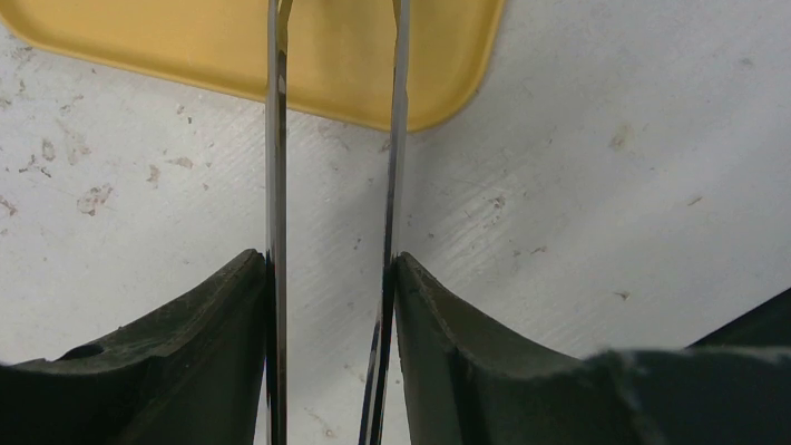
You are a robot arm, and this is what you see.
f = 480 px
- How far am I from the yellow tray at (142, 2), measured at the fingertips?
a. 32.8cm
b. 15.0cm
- b
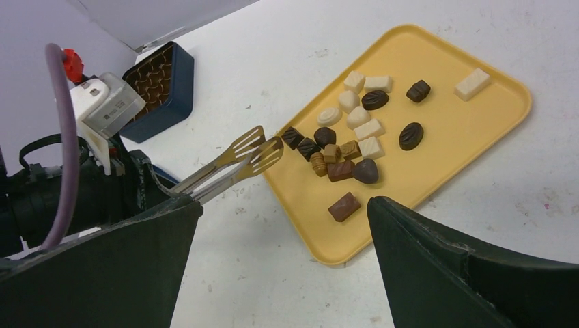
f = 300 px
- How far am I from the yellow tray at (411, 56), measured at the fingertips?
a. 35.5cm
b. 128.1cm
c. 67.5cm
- a
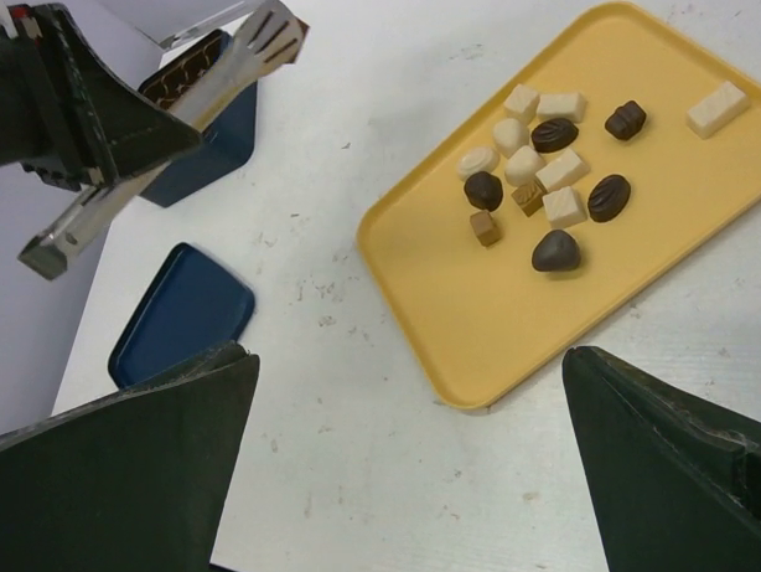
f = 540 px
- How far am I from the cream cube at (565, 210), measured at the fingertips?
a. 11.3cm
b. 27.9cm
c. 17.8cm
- b
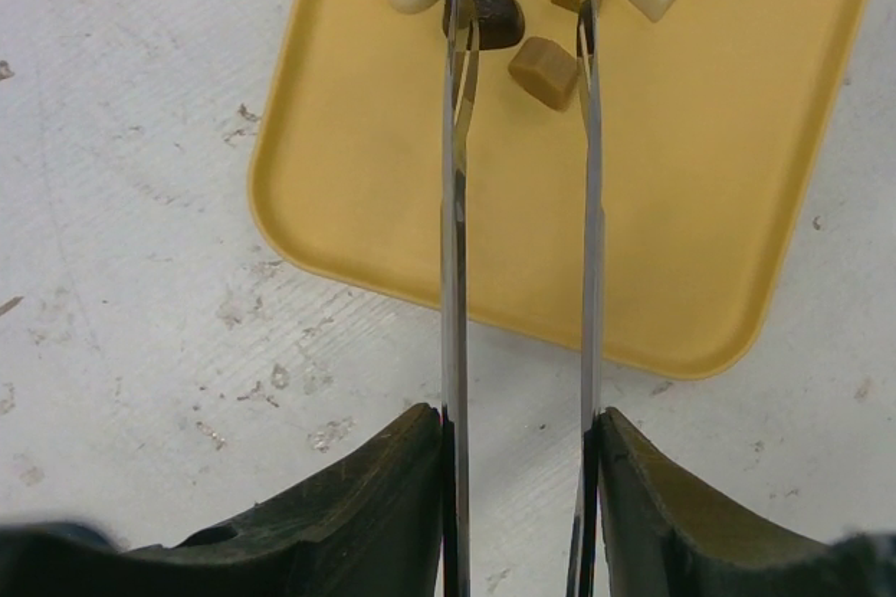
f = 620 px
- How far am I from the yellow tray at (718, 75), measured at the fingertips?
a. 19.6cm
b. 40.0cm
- a
